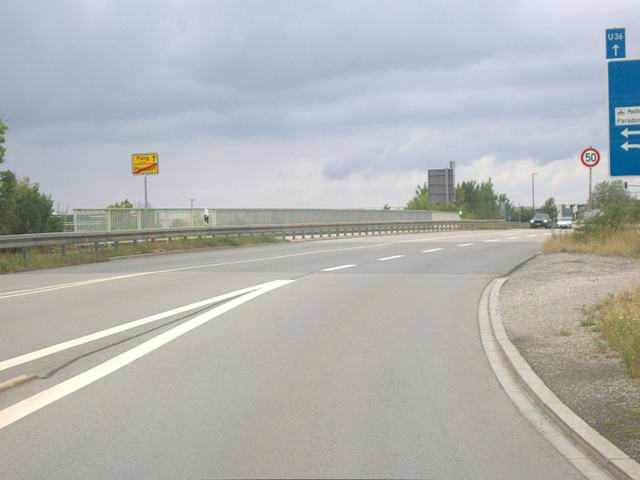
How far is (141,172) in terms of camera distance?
42.2 meters

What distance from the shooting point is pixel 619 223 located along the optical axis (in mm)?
38300

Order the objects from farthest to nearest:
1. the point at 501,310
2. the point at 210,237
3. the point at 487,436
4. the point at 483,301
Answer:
the point at 210,237, the point at 483,301, the point at 501,310, the point at 487,436

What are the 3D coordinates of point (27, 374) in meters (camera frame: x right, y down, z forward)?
(-2.82, 1.29, 13.22)

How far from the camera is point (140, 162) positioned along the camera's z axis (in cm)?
4215

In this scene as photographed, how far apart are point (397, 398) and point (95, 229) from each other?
3359cm

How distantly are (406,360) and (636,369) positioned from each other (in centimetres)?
291

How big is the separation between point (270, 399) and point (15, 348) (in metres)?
5.12

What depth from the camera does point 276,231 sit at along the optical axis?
5227cm

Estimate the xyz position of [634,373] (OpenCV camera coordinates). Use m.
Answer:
(2.81, 1.18, 12.30)

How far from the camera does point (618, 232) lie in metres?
37.3

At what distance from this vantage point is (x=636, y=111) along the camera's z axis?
40.6m

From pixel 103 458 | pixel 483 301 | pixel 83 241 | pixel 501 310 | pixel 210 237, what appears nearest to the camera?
pixel 103 458

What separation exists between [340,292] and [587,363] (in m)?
11.1

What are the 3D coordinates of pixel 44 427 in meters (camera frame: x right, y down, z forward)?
(-2.01, 1.35, 9.97)

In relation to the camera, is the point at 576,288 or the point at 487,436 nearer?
the point at 487,436

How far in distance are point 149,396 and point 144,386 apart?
0.56 metres

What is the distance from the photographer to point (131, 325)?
60.6 feet

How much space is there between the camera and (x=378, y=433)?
9.79 metres

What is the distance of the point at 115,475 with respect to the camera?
8242 millimetres

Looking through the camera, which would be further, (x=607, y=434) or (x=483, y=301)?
(x=483, y=301)

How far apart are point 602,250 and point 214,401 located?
88.6 feet
